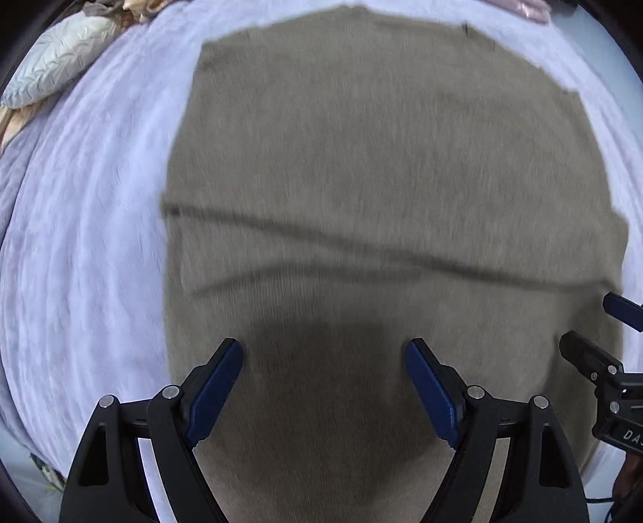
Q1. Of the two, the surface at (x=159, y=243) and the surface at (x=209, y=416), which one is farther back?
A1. The surface at (x=159, y=243).

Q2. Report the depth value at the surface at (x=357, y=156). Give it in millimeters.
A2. Roughly 142 mm.

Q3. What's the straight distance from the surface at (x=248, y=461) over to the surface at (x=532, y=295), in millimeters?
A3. Roughly 215 mm.

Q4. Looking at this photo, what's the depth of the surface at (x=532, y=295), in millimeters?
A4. Roughly 123 mm.

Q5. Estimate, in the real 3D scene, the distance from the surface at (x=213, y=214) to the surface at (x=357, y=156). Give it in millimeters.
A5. Roughly 97 mm.

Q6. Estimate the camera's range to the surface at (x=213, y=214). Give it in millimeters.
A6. Roughly 139 mm.

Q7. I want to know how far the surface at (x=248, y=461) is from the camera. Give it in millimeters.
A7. Roughly 117 mm.

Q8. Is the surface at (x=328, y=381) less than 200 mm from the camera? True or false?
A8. True.

